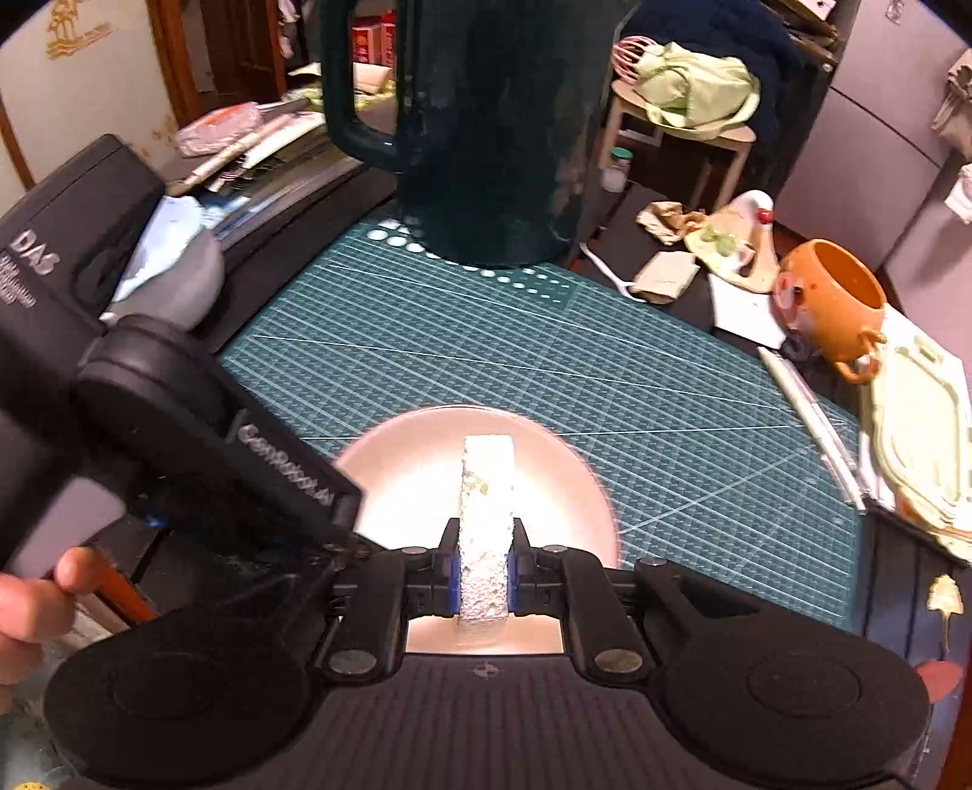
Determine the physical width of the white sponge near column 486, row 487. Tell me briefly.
14 mm wide.
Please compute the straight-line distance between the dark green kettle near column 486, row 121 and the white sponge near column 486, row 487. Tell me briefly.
234 mm
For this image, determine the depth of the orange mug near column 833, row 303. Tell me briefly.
Around 263 mm.
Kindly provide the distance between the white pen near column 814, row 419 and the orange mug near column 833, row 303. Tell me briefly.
The distance is about 94 mm.
